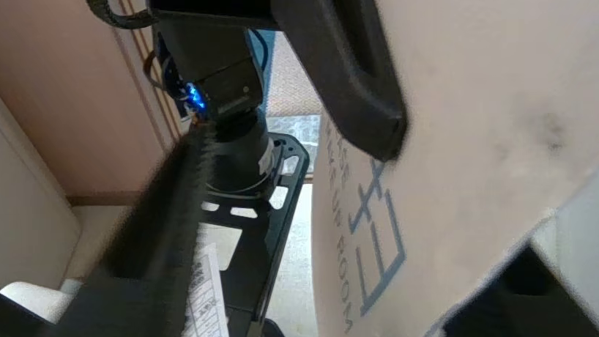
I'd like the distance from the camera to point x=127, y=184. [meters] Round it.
That's 1.13 m.
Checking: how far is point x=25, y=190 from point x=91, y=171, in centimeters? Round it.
I get 15 cm.
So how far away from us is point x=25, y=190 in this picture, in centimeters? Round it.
About 100 cm.
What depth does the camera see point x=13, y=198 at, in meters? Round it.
I'd estimate 0.97 m.
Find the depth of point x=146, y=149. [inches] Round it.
I'd estimate 41 in.
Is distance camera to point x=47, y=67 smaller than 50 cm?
no
